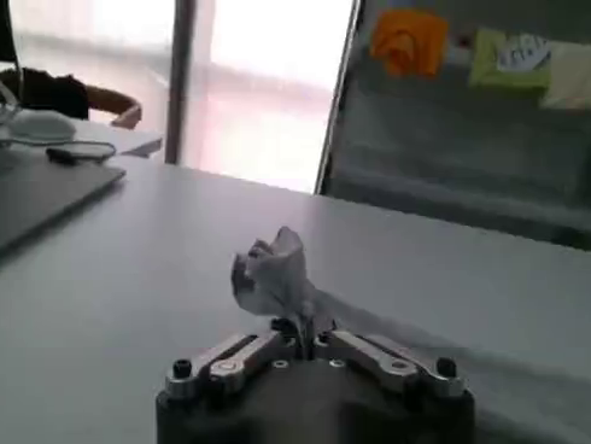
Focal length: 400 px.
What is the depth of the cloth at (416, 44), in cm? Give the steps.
True span ≈ 18.1 cm
Edge pixels: (373, 36), (443, 50)
Span in pixels = √((443 − 373)² + (50 − 36)²) = 71 px
Depth = focal length × true span ÷ span in pixels = 400 × 18.1 ÷ 71 = 102.0 cm
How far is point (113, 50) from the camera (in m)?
1.754
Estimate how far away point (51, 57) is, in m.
1.806
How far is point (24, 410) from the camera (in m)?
0.195
